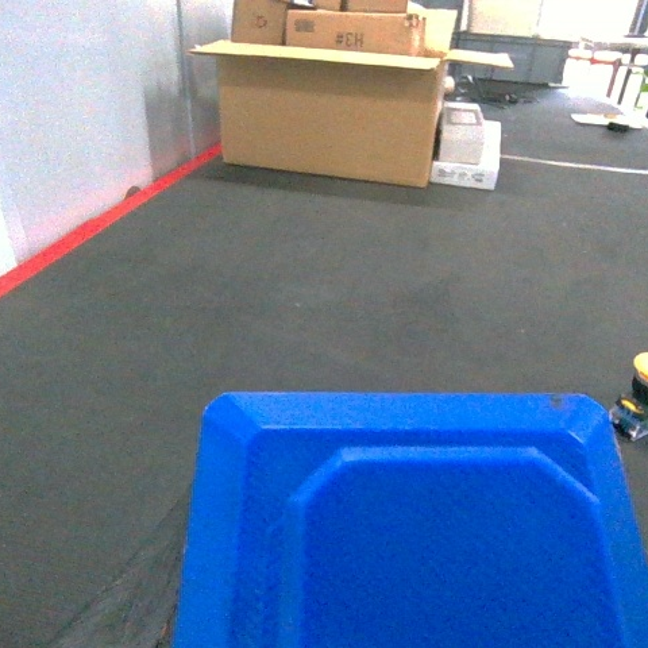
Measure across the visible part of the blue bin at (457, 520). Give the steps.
Physical size: about 5.5 cm
Opposite edges: (189, 520), (636, 520)
Apparent size = 636 - 189 = 447 px
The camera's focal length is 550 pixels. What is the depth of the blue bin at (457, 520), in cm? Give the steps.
Distance = focal length * physical size / apparent size = 550 * 5.5 / 447 = 6.8 cm
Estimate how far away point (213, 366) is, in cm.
59.2
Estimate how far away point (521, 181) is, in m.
1.248
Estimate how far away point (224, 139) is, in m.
1.187
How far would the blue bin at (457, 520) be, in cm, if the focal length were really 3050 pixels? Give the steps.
Distance = focal length * physical size / apparent size = 3050 * 5.5 / 447 = 37.5 cm
